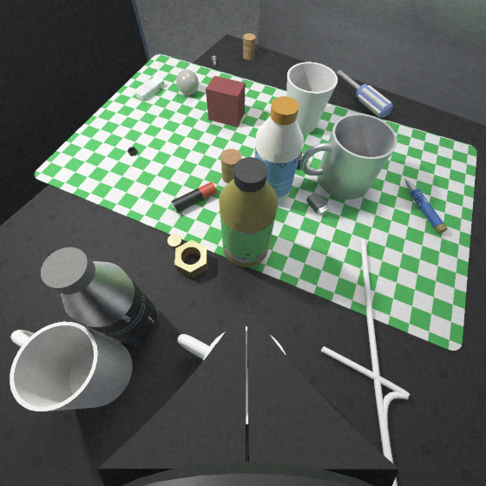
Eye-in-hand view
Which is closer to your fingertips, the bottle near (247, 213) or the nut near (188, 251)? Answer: The bottle
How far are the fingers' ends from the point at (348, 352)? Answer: Around 26.3 cm
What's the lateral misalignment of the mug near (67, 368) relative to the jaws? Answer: 18.8 cm to the left
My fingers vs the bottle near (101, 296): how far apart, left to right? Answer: 10.9 cm to the left
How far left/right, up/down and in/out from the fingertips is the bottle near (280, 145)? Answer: 4.0 cm to the right; 3.4 cm up; 25.5 cm forward
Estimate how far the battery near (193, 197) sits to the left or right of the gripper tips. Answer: 7.2 cm to the left
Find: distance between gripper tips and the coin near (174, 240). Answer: Around 29.0 cm
